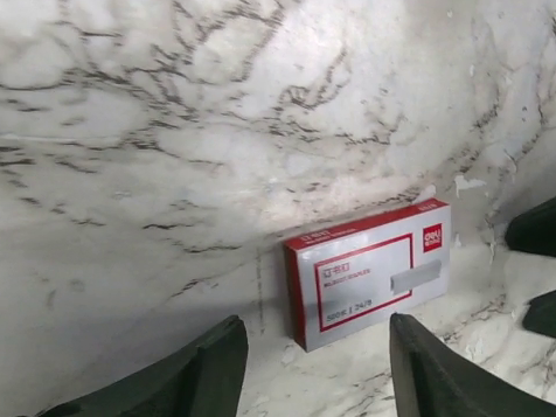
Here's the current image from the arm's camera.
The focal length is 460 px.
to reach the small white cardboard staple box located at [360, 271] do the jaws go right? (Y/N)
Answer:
Y
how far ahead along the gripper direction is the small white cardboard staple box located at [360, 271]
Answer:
2.2 centimeters
